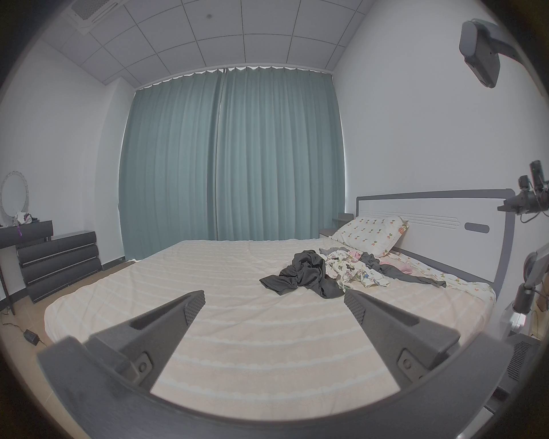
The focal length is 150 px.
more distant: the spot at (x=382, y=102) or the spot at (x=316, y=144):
the spot at (x=316, y=144)
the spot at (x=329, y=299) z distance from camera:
509 millimeters
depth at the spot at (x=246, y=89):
1637 millimeters
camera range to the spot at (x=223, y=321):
401 millimeters
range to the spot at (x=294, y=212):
1814 millimeters
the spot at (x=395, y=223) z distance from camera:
899 millimeters
